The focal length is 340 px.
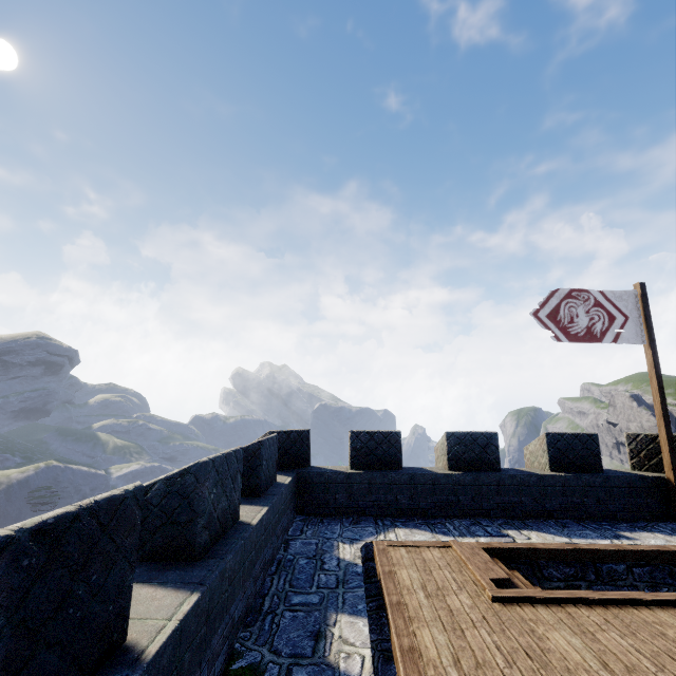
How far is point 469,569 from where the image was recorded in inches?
215

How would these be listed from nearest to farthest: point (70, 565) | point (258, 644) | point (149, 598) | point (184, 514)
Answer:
point (70, 565), point (149, 598), point (184, 514), point (258, 644)

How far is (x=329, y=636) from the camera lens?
3859 mm

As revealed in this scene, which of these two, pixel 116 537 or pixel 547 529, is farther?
pixel 547 529

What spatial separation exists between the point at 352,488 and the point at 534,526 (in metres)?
4.17

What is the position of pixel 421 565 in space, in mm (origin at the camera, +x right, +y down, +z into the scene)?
(1401, 3799, 5641)

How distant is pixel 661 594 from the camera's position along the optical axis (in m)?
4.65

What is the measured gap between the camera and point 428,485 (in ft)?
27.2

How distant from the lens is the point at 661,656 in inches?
141

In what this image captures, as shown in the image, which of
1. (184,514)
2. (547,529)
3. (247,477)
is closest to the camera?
(184,514)

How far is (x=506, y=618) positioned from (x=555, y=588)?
333cm

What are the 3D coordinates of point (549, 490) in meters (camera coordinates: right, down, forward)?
(5.13, 3.70, 8.20)

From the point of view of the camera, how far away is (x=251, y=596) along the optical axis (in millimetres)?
4348

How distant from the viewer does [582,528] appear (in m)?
7.48

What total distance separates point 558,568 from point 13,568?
27.5 feet

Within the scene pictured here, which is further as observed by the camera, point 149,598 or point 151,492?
point 151,492

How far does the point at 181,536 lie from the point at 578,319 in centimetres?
948

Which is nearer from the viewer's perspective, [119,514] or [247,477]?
[119,514]

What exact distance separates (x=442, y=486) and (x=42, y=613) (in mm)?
8076

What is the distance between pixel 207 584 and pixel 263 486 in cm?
314

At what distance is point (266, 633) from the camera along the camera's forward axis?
391 centimetres

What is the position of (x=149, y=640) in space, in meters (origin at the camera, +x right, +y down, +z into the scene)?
(-1.25, 2.01, 2.24)

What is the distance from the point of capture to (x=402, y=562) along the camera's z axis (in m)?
5.77
